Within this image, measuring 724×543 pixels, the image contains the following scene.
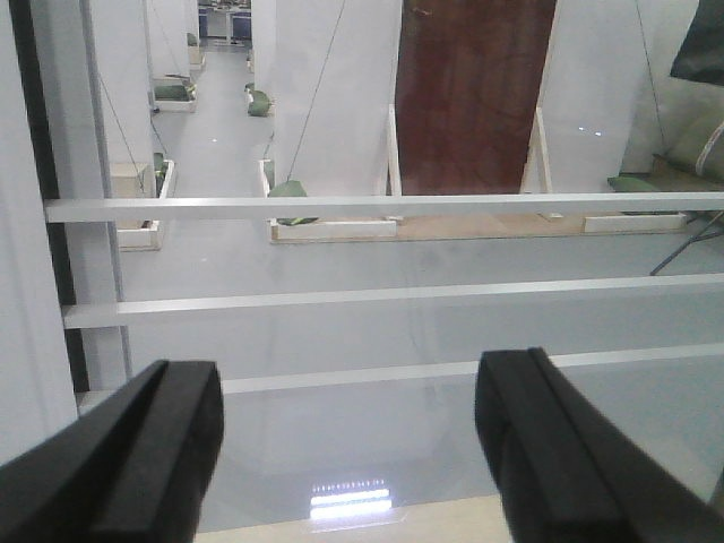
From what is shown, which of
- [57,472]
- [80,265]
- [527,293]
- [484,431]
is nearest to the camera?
[57,472]

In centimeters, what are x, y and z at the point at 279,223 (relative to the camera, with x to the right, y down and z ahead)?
(-4.5, -1.6, 35.6)

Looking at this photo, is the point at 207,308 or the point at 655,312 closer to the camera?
the point at 207,308

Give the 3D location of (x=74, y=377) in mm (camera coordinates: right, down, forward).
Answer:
(-179, 83, 364)

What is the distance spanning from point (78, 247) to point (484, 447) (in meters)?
0.301

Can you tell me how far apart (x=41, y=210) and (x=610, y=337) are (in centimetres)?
41.1

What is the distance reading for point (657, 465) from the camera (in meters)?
0.085

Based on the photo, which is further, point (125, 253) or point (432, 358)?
point (432, 358)

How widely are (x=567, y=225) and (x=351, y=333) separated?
17.0 centimetres

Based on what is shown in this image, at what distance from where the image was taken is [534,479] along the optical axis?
0.270ft

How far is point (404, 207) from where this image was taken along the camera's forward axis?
363mm

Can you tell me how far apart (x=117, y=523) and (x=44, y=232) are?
0.288 metres

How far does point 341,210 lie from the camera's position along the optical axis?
0.355 m

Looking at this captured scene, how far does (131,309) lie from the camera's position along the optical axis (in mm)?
347

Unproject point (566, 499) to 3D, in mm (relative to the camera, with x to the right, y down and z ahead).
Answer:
(29, 34, 76)

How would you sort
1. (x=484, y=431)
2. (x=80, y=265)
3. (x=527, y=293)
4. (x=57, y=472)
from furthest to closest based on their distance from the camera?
(x=527, y=293), (x=80, y=265), (x=484, y=431), (x=57, y=472)

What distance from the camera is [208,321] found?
0.364 meters

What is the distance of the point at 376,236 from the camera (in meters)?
0.373

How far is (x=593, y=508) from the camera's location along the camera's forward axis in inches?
2.88

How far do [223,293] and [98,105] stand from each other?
5.34 inches

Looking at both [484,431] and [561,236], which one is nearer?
[484,431]

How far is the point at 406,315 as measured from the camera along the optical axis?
400mm

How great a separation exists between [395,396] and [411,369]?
26 millimetres
